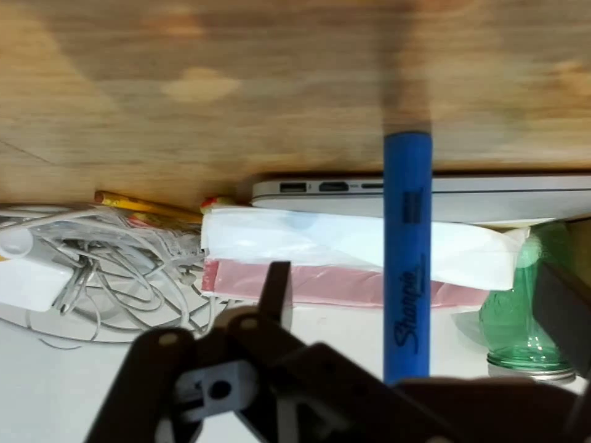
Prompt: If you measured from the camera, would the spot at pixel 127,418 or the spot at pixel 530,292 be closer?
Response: the spot at pixel 127,418

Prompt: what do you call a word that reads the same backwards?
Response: A palindrome

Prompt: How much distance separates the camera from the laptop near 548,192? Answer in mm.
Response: about 219 millimeters

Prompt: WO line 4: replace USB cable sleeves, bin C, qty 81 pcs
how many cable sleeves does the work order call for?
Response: The work order calls for 81 pcs.

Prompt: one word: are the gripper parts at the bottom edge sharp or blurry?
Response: Blurry

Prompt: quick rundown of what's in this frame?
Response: A blue Sharpie stands out in front of a wooden surface, with a thin silver laptop, white and pink wrapped items, tangled white cables and a green glass jar around it, and dark gripper parts at the bottom.

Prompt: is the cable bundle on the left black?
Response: No, it's white.

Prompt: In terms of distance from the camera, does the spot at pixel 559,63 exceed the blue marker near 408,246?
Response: nope

